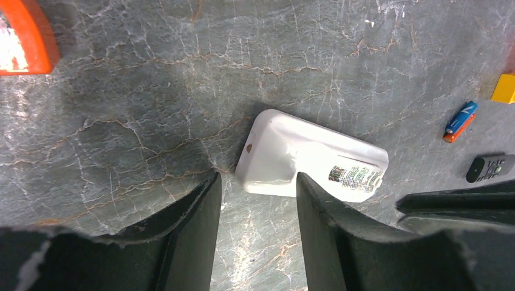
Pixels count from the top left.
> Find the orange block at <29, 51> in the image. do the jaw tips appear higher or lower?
lower
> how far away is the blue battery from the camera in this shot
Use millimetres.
283
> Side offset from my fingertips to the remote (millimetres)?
right 345
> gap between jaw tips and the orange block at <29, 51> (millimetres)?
110
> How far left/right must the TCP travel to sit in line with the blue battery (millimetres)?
right 229
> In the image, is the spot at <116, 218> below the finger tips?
yes
